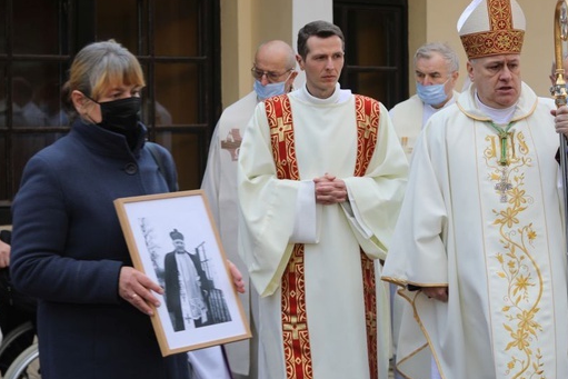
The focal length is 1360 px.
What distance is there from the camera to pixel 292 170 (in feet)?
19.4

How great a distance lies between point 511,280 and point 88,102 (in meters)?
1.99

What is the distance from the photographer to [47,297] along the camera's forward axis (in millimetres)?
4114

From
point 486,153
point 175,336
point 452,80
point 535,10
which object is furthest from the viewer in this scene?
point 535,10

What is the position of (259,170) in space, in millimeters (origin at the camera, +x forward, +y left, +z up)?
(5928, 107, 83)

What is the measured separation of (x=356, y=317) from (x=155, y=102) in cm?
381

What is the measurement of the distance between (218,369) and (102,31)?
323 centimetres

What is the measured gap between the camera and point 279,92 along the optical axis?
272 inches

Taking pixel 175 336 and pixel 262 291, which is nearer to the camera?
pixel 175 336

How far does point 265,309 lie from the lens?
596 cm

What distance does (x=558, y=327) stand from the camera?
17.6ft

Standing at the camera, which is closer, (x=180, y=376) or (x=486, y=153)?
(x=180, y=376)

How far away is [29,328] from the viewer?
22.0ft

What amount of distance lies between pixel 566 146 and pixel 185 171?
4583 mm

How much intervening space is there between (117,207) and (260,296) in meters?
1.87

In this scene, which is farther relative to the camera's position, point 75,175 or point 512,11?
point 512,11

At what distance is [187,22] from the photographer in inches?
370

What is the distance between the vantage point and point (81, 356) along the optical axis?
13.7 ft

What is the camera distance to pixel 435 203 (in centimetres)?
543

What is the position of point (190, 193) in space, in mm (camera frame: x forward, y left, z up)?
(4323, 297, -14)

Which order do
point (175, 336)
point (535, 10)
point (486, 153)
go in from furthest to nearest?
point (535, 10) > point (486, 153) > point (175, 336)

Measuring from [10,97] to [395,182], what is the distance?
11.9 ft

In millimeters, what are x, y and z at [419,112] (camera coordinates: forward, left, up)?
(7786, -779, 441)
